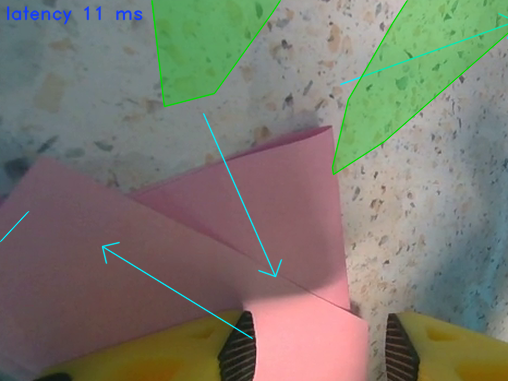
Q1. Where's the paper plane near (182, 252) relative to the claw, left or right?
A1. Left.

